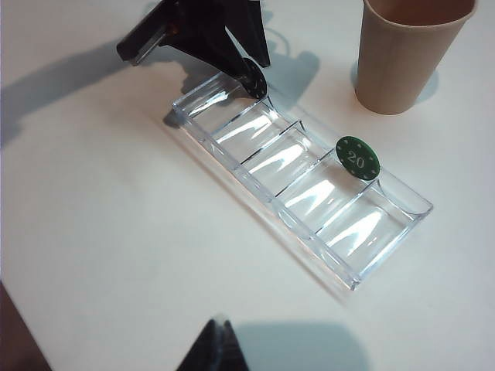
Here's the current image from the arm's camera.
Question: Tell me the sideways offset of the paper cup at (410, 58) relative to the end effector.
Answer: Right by 118 mm.

Question: L/R offset to the greater value at (254, 77) from the tips?
Answer: Right by 6 mm.

Question: i need the depth for the greater value at (254, 77)
Answer: 303 mm.

Question: wrist cam says up or down from the gripper's centerline for the paper cup at (410, 58)?
Answer: Up.

Question: How far does the TCP still need to travel forward to reach the level of the paper cup at (410, 58)?
Answer: 203 mm.

